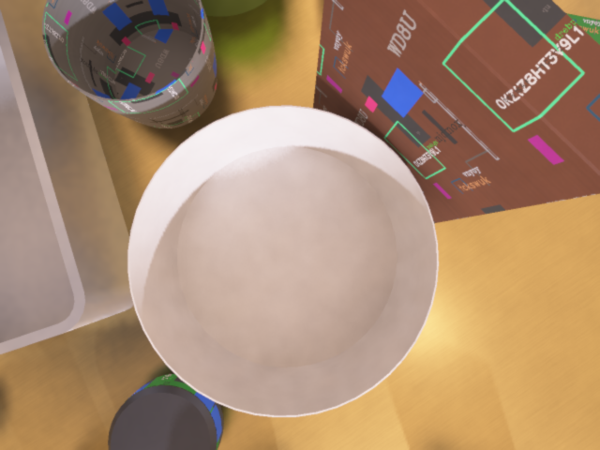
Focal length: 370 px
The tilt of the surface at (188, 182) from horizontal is 87 degrees.
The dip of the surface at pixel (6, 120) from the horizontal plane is 0 degrees.
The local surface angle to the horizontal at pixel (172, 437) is 0 degrees.
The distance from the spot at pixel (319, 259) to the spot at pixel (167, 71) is 8.6 in.
